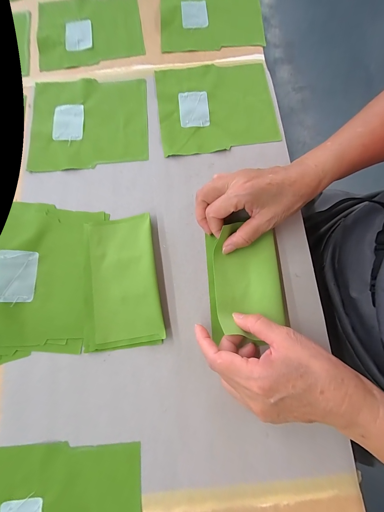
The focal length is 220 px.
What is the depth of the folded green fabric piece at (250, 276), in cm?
26.4
